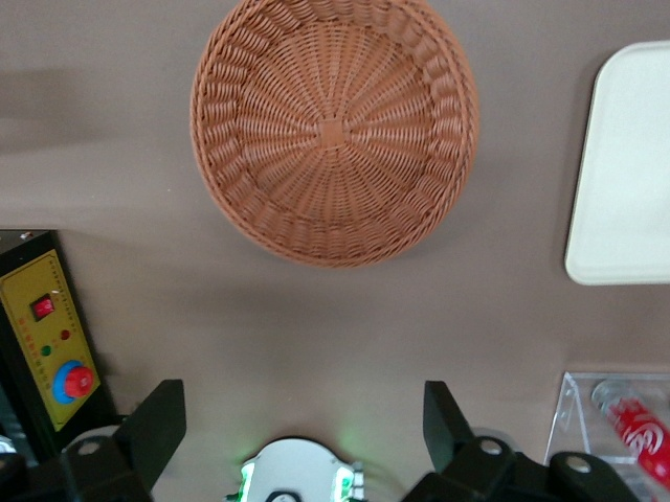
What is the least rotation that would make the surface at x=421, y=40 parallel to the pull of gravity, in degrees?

24°

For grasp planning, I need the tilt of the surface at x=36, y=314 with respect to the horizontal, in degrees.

89°

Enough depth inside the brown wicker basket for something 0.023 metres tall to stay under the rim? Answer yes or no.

yes

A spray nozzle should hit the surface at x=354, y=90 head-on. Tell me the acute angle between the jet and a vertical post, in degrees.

1°

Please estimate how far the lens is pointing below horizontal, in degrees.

66°

